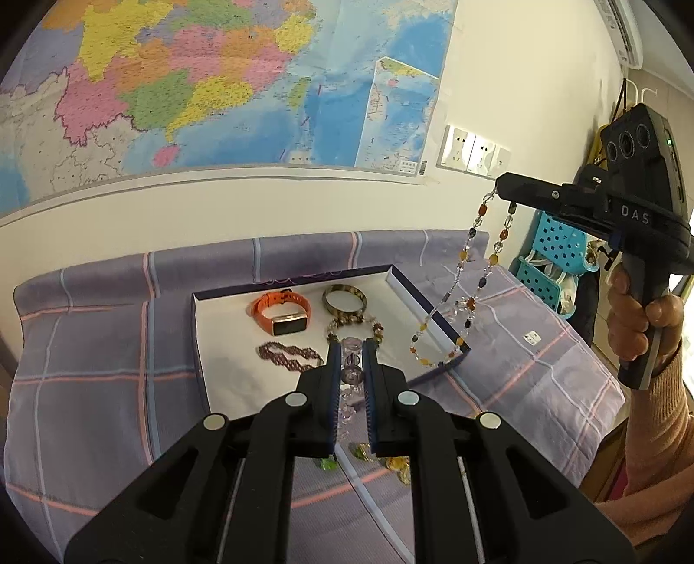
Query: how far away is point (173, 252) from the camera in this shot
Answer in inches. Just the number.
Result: 12.5
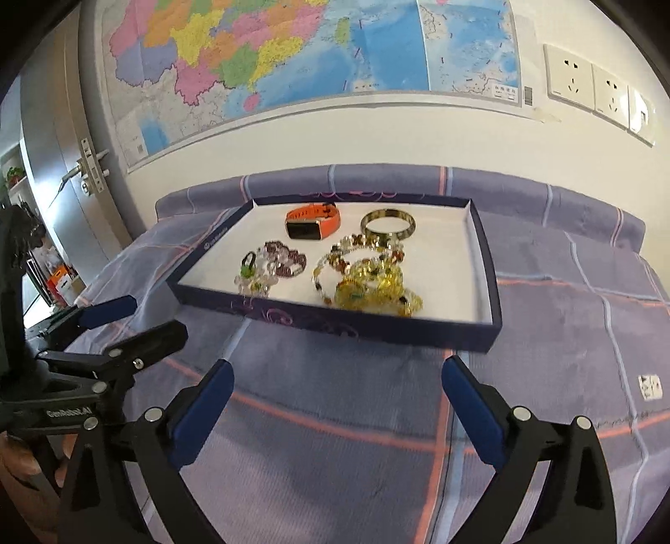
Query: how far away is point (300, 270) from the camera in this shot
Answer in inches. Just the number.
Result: 9.6
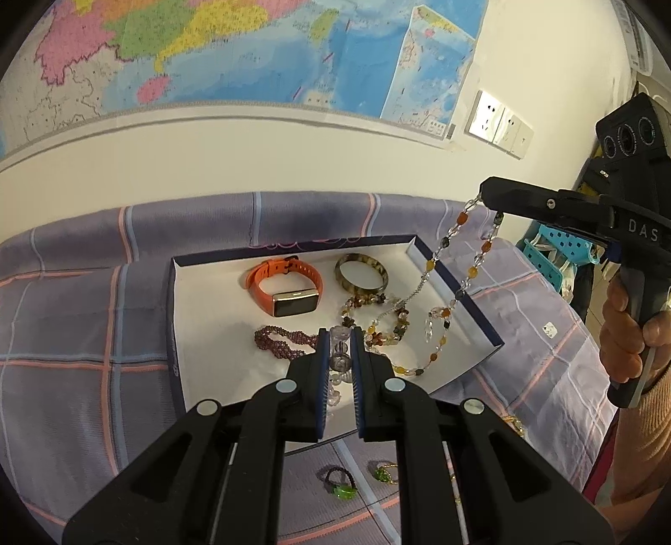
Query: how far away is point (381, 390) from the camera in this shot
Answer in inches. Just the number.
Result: 3.0
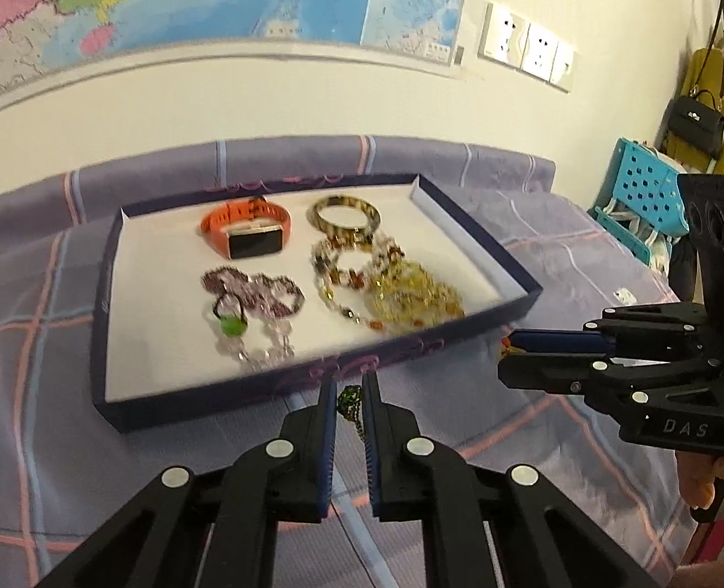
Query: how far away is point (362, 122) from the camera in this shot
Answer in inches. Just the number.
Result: 14.7
